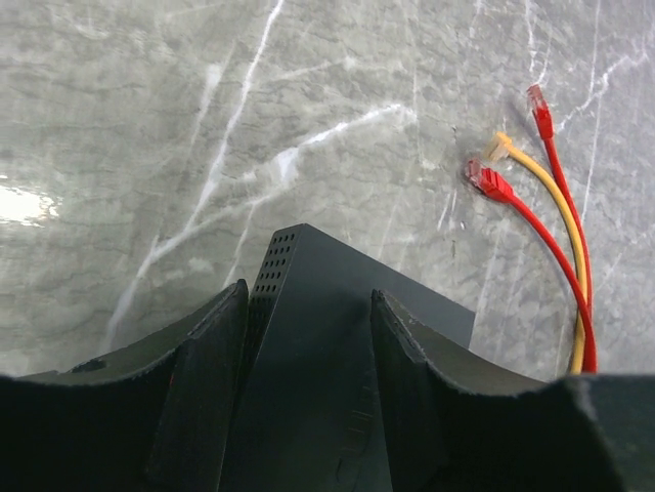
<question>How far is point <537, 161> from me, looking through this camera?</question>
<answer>29.5 centimeters</answer>
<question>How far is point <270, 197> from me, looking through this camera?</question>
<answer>16.4 centimeters</answer>
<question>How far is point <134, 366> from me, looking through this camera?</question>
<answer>7.6 centimeters</answer>
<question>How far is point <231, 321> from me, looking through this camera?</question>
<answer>12.2 centimeters</answer>
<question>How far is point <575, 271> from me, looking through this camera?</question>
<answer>32.2 centimeters</answer>
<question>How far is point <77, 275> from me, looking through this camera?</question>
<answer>12.3 centimeters</answer>
